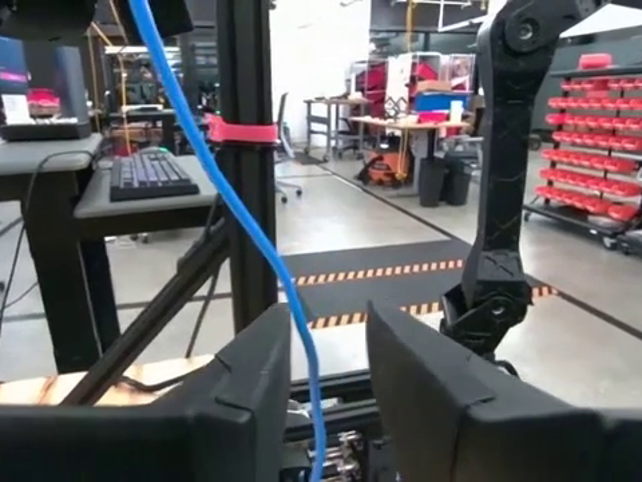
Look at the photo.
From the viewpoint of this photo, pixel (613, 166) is 10.1 ft away.
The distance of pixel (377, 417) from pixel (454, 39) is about 17.1 ft.
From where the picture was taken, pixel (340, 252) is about 9.7 ft away.
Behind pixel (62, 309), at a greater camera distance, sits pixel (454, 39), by 13.5 ft.
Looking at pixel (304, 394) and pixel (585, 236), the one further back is pixel (585, 236).
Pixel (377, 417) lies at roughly 1.5 ft from the camera.
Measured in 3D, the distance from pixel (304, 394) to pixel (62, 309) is 1.7 ft.
